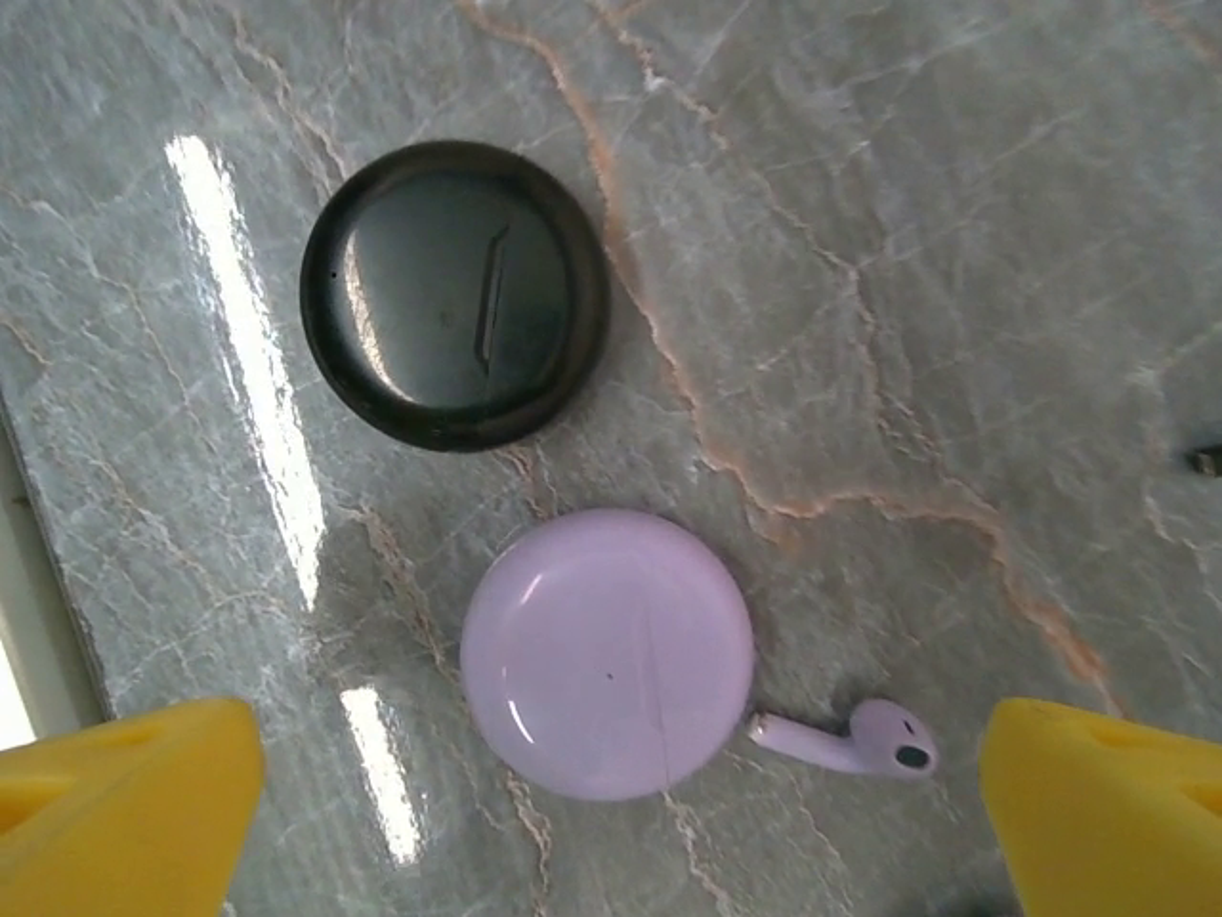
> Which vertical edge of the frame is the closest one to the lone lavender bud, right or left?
Right.
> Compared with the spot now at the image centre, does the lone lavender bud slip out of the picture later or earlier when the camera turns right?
Later.
